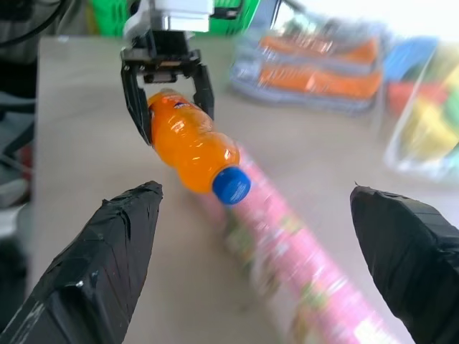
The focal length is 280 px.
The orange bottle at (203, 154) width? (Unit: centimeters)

4.4 cm.

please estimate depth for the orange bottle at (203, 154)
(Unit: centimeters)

22.2 cm.

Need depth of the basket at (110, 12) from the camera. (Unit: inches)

20.4 in.

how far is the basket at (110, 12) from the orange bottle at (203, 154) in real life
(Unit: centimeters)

45.3 cm.

